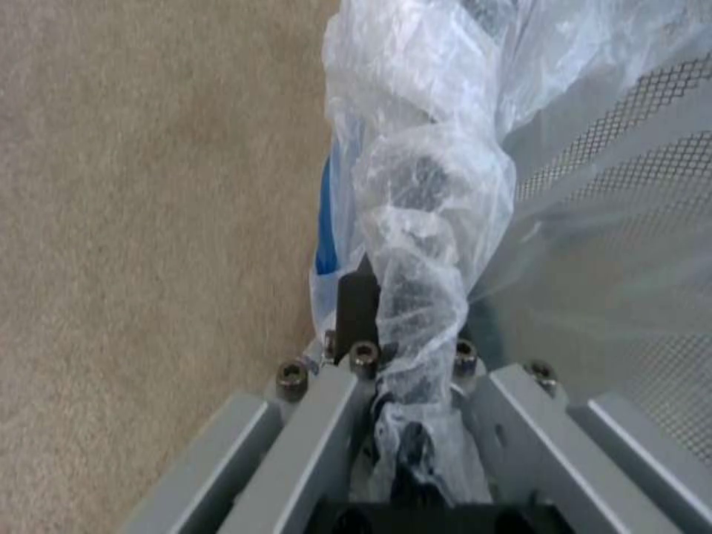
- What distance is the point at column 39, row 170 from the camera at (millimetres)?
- 366 millimetres.
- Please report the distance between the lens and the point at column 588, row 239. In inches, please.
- 8.9 inches.
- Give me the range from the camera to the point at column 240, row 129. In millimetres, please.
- 398 millimetres.
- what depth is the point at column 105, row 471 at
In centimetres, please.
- 34.8 centimetres.
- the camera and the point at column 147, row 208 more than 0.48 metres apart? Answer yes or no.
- No.
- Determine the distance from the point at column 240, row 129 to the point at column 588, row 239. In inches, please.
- 13.3 inches.
